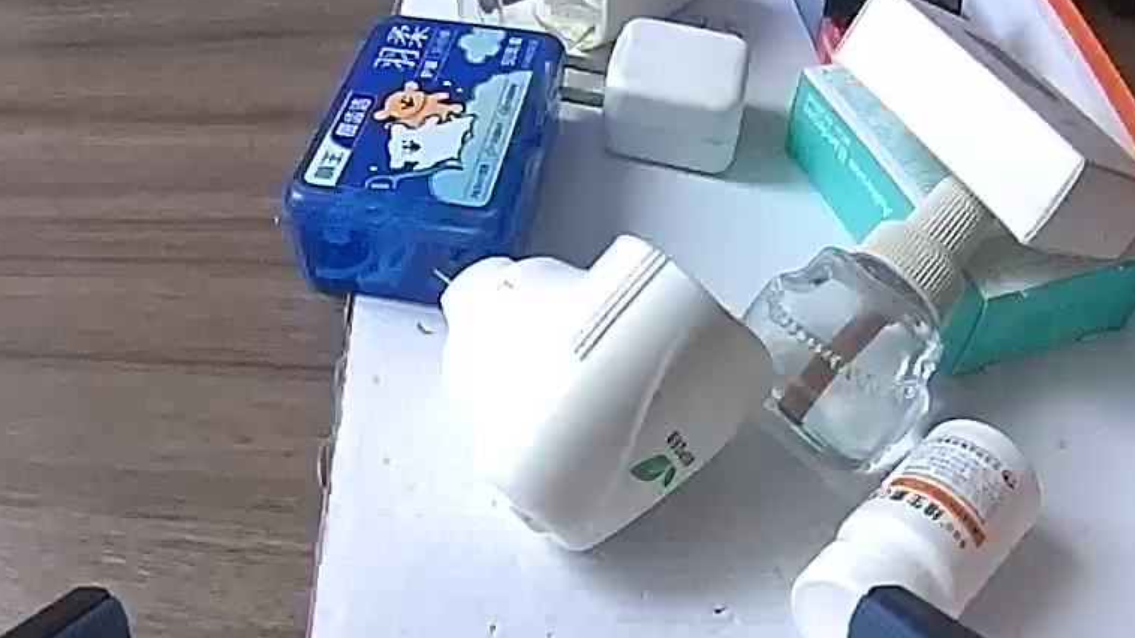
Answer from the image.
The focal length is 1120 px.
Which direction, right or left, is a sideways-moving arm going if it passes over the white charger cube at pixel (676, 80) before the blue tissue pack?
A) right B) left
B
With sorted(objs, key=lambda o: -o.x), would the teal box at pixel (1024, 297) appear after or before a detection at the image's centre column?
A) after B) before
B
From the camera's view, is the claim 'the blue tissue pack is not left of the white charger cube at pixel (676, 80)' mistaken?
A) yes B) no
A
